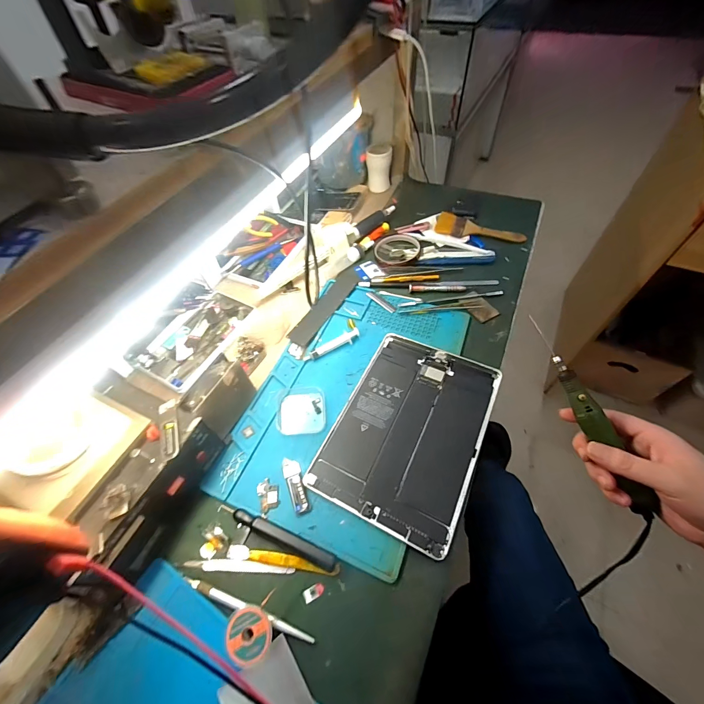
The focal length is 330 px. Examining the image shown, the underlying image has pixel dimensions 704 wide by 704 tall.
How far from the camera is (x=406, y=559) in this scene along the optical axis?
0.337 m

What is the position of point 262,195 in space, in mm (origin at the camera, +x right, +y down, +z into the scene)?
(-176, -308, 650)

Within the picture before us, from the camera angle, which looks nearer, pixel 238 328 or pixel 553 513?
pixel 238 328

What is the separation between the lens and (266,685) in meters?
0.288

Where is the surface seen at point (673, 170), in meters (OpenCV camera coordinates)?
(0.825, -0.465, 0.846)

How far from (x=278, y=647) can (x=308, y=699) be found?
0.045m

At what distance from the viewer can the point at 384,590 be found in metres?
0.327

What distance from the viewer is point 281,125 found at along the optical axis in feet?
1.039

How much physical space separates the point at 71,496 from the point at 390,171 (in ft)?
2.532

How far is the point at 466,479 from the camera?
0.375m

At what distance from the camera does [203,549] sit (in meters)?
0.356

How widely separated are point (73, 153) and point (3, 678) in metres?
0.431

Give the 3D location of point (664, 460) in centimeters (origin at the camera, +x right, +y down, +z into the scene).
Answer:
(26.7, 9.3, 28.2)

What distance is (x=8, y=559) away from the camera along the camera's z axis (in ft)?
0.616

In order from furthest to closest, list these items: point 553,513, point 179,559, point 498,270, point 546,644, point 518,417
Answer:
point 518,417, point 553,513, point 498,270, point 546,644, point 179,559

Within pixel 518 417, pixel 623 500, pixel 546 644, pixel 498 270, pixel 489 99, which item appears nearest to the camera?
pixel 623 500

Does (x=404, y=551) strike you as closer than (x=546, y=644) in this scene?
Yes

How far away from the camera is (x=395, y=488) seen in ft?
1.233

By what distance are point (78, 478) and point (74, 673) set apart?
0.573ft

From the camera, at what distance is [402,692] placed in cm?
28.5

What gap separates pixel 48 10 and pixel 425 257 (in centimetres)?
51.1

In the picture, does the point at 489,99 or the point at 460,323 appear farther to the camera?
the point at 489,99

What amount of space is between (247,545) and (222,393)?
6.84 inches
